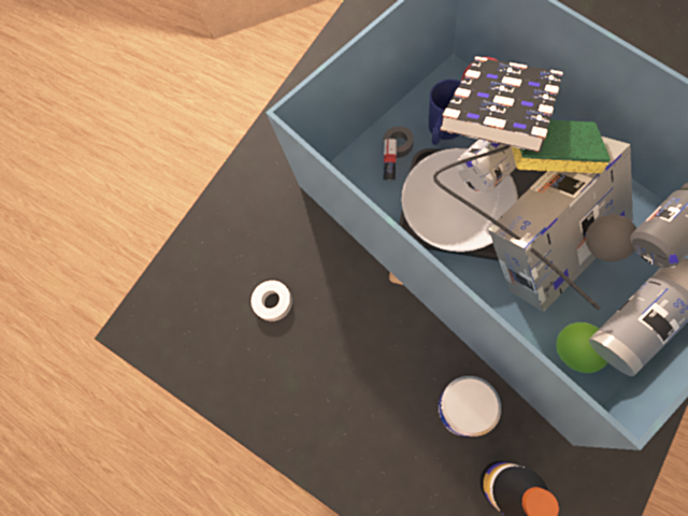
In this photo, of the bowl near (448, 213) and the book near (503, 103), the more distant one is the bowl.
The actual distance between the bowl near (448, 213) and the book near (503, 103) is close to 225mm.
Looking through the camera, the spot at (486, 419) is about 622mm away.
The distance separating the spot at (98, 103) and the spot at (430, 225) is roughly 1631mm.
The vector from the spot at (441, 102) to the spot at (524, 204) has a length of 303mm.
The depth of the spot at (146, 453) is 1437mm.
